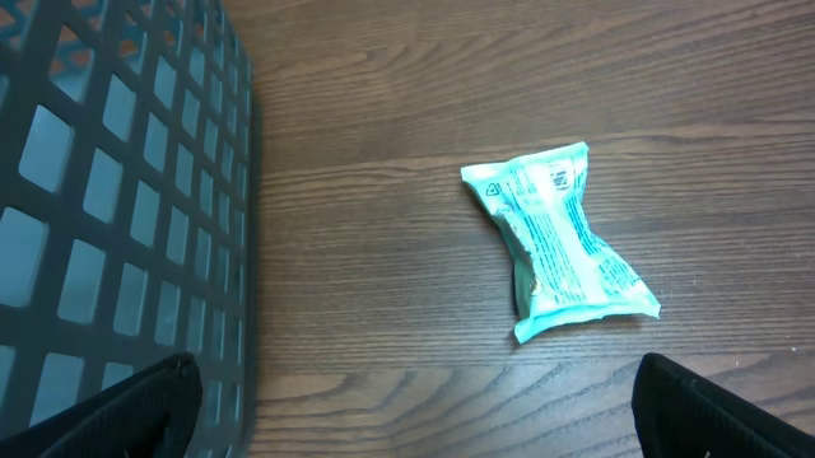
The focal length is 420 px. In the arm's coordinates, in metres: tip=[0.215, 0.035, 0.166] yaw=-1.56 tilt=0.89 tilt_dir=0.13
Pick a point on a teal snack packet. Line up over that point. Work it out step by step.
Teal snack packet: at (578, 285)
Where the gripper would land: (447, 401)
Error right in the picture ~ 0.079 m
Error up in the picture ~ 0.060 m
Picture right, in the arm's axes = (cos(yaw), sin(yaw)) = (cos(-1.56), sin(-1.56)) = (0.011, -1.000)
Picture up, in the arm's axes = (-sin(yaw), cos(yaw)) = (1.000, 0.011)
Move = error right * picture right + error up * picture up = 0.079 * (0.011, -1.000) + 0.060 * (1.000, 0.011) = (0.061, -0.078) m
Goal = tip + move = (0.215, 0.035) + (0.061, -0.078) = (0.276, -0.043) m
Distance to move = sqrt(0.061**2 + (-0.078)**2) = 0.099 m
Lined up already (within 0.02 m)? 0.099 >= 0.02, so no
